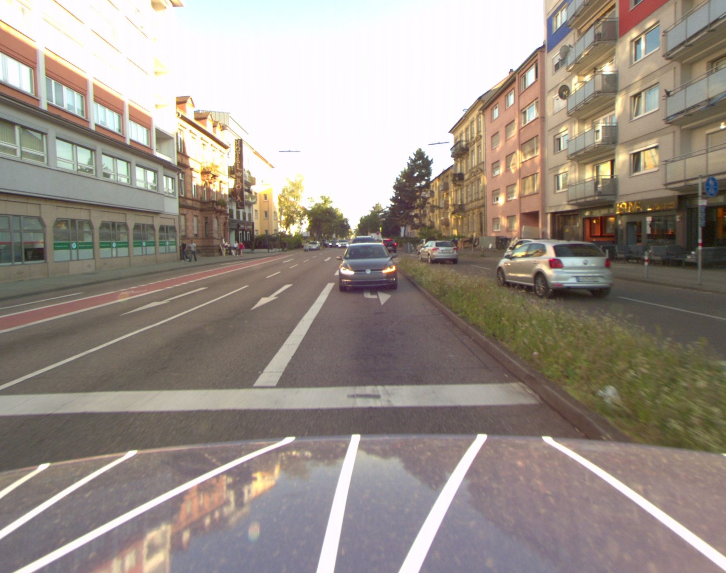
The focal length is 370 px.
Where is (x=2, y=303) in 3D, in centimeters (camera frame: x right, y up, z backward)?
(-1232, -56, -1263)

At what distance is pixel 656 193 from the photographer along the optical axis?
17555 millimetres

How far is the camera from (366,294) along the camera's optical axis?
445 inches

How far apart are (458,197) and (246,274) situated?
38.7 metres

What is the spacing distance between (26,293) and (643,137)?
92.0 ft

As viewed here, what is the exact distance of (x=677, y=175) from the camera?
15.4 meters

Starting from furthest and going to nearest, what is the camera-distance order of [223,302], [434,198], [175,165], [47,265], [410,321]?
[434,198]
[175,165]
[47,265]
[223,302]
[410,321]

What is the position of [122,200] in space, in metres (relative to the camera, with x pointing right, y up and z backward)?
(-15.52, 5.57, -23.31)

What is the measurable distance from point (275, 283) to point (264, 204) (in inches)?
1866

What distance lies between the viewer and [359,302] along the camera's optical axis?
395 inches

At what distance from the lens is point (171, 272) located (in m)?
23.2

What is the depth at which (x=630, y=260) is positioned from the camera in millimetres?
20220

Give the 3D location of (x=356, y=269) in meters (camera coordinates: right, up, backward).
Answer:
(-0.20, 0.54, -10.84)

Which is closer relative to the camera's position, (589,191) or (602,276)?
(602,276)

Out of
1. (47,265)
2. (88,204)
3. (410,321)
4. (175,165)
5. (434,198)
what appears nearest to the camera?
(410,321)

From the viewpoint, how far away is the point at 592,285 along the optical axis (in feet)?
27.6

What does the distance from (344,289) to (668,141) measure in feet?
55.1

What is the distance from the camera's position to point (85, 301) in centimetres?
1248

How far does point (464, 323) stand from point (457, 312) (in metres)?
0.69

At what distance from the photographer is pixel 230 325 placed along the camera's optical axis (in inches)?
311

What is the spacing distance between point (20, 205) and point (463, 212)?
4351 cm

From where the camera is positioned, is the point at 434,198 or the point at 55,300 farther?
the point at 434,198

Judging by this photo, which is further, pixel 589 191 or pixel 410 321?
pixel 589 191
